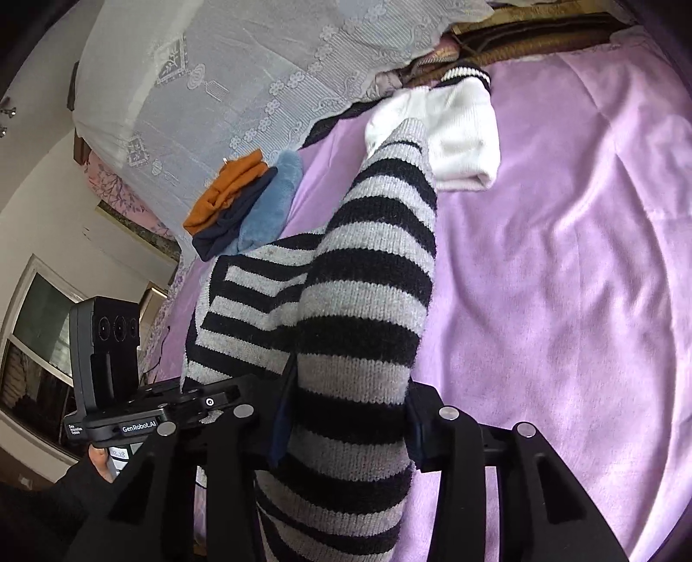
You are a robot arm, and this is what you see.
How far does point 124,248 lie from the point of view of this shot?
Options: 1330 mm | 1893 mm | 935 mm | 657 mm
1330 mm
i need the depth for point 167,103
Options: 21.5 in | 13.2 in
21.5 in
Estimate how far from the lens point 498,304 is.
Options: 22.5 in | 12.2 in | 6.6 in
6.6 in
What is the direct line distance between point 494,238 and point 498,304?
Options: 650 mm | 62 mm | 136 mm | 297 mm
62 mm
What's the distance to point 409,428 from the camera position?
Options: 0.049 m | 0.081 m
0.081 m
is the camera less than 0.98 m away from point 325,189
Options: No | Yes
Yes
